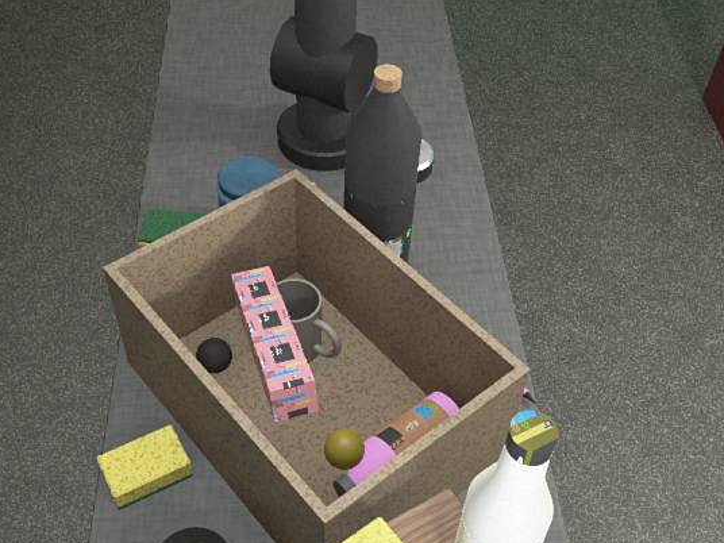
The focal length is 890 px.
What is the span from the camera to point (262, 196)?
40.91 inches

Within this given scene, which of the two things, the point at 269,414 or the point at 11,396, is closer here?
the point at 269,414

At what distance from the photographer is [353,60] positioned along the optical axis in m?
1.198

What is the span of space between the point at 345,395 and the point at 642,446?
100.0 centimetres

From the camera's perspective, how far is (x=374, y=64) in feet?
4.206

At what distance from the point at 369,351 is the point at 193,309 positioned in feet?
0.724

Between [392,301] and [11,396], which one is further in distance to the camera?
[11,396]

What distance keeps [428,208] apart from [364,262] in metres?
0.283

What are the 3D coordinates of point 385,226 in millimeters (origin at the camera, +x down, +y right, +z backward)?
(-55, 29, -1079)

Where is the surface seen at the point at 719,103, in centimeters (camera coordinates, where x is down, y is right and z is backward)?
(-47.7, 101.4, -253.0)

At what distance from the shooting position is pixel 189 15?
1595 mm

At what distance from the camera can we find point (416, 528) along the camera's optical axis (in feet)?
2.458

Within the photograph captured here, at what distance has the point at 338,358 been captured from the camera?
3.564ft

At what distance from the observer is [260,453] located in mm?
814

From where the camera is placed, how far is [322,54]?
1.206 meters

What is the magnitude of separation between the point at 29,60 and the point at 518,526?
2.473 m

